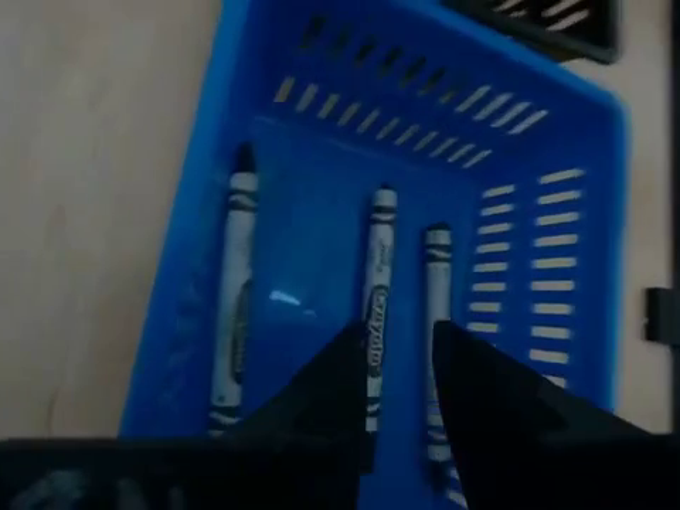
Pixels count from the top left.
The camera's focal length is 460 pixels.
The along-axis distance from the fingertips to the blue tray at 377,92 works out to 4.7 centimeters.
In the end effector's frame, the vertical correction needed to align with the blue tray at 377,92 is 5.5 centimeters up.
